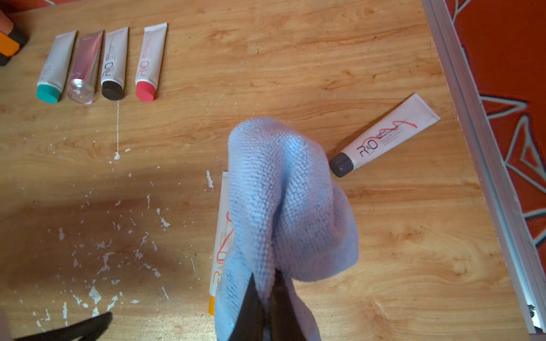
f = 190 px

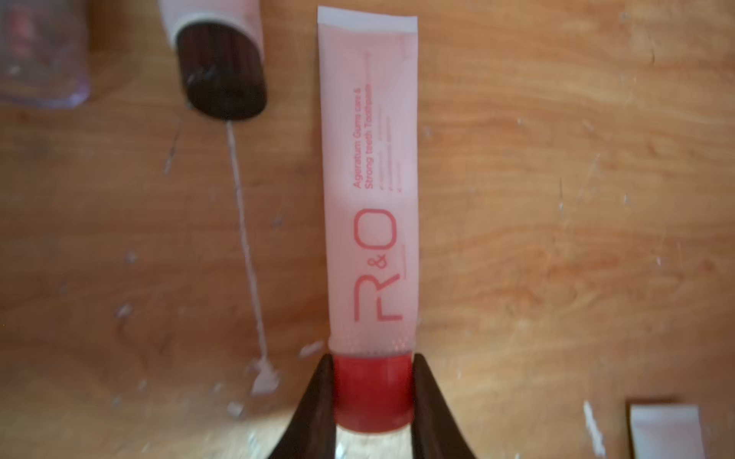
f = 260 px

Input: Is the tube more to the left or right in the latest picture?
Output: Left
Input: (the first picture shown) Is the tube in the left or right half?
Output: Right
